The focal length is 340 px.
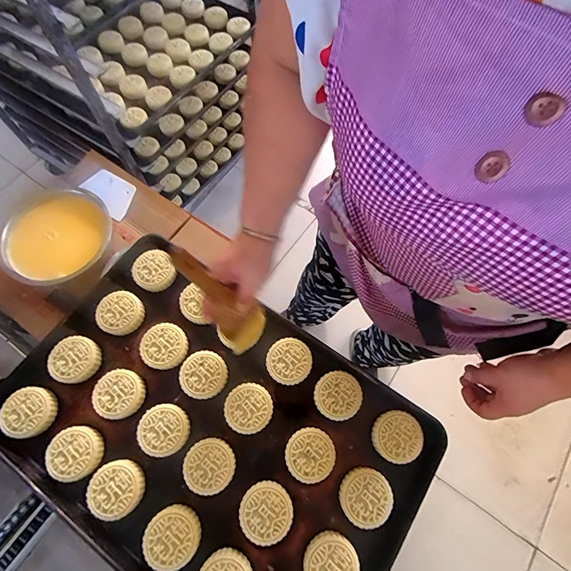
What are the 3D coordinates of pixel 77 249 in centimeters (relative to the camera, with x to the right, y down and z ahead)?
(-45.3, -7.9, 74.0)

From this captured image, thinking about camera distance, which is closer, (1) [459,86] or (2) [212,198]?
(1) [459,86]

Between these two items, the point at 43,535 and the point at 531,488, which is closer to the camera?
the point at 43,535

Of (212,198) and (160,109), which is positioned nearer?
(160,109)

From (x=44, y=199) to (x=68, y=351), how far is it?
426mm

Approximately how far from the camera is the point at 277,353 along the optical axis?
0.537 meters

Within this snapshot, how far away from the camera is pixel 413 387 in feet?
3.918

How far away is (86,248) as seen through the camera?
2.451 feet

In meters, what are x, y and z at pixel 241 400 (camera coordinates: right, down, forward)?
(-0.067, 0.173, 0.511)

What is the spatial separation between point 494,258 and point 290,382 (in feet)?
1.216

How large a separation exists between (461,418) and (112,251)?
3.909ft

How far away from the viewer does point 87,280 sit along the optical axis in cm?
78.7

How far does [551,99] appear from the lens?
159mm

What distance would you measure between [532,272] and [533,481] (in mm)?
1280

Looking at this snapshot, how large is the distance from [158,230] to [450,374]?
1.058 metres

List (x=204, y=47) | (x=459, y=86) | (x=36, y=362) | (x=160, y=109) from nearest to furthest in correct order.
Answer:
(x=459, y=86)
(x=36, y=362)
(x=160, y=109)
(x=204, y=47)

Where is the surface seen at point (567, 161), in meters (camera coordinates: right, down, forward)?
(0.135, -0.060, 0.164)

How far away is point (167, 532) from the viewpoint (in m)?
0.449

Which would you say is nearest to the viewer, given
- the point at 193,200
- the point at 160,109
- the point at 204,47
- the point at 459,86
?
the point at 459,86

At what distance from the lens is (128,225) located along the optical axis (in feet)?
2.707

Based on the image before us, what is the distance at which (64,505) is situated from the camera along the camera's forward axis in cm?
47.0

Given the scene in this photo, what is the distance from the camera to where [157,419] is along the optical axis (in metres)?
0.500

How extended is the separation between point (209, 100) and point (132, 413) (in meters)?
0.974
